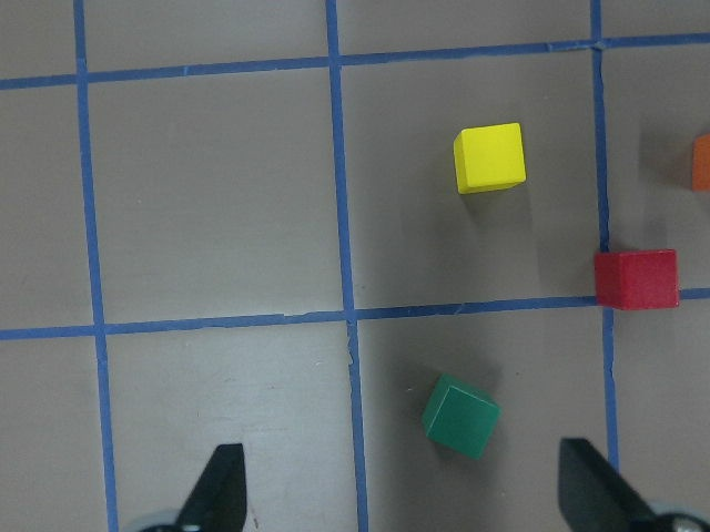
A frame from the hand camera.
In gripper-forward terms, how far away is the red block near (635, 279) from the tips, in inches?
Around 11.0 inches forward.
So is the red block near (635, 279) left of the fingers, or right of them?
Right, as far as I can tell.
